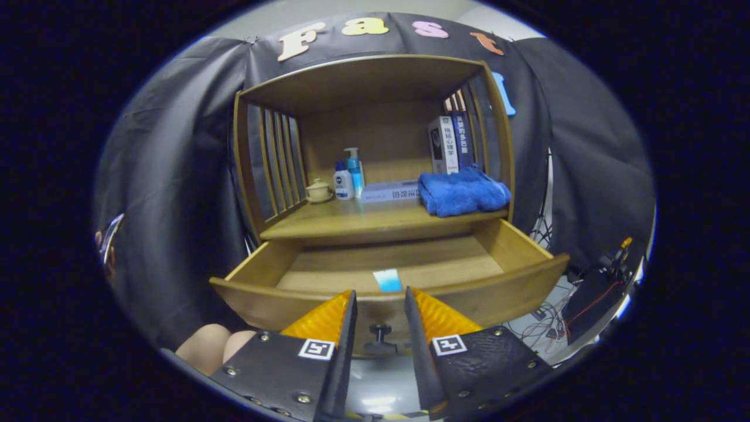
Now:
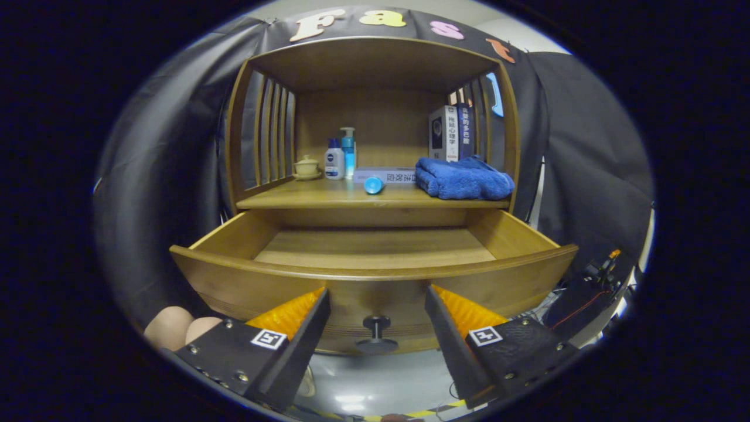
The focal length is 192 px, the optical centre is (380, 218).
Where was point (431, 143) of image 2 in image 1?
[433, 153]
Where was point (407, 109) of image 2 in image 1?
[405, 122]
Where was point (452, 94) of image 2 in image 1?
[447, 99]
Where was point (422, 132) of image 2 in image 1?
[423, 142]
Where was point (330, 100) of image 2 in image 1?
[330, 121]
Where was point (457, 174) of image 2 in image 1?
[452, 192]
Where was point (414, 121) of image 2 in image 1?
[414, 133]
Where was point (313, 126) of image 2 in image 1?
[319, 148]
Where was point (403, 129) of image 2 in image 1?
[404, 142]
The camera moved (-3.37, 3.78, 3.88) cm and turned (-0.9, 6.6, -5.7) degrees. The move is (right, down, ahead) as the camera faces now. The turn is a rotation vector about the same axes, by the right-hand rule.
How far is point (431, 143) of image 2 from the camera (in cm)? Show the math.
Match in image 1: (433, 153)
Lens distortion: too large to triangulate
Estimated depth ≈ 57.1 cm
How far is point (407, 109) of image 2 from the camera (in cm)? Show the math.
Match in image 1: (405, 122)
Lens distortion: too large to triangulate
Estimated depth ≈ 55.2 cm
